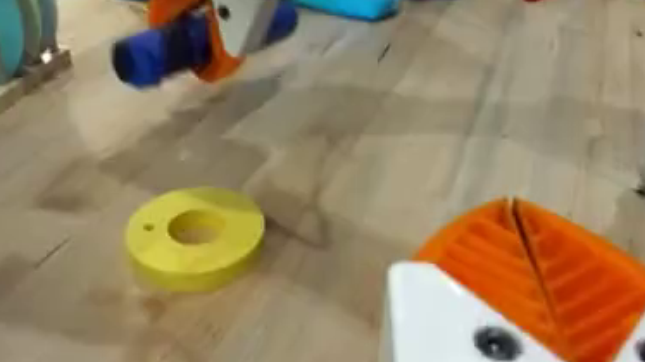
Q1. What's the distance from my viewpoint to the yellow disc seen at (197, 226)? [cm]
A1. approx. 43.2cm

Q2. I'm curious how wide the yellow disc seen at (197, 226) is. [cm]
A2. approx. 8.4cm

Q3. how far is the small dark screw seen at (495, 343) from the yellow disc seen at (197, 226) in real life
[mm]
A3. approx. 345mm

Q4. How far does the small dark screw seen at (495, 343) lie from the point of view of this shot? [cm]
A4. approx. 11.6cm

